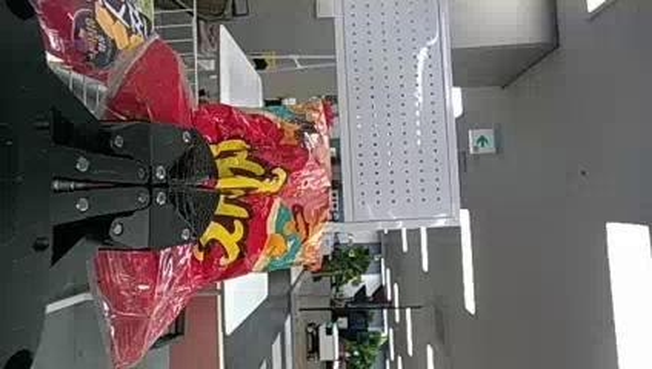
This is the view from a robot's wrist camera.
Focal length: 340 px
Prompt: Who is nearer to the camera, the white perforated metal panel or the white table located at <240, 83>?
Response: The white perforated metal panel.

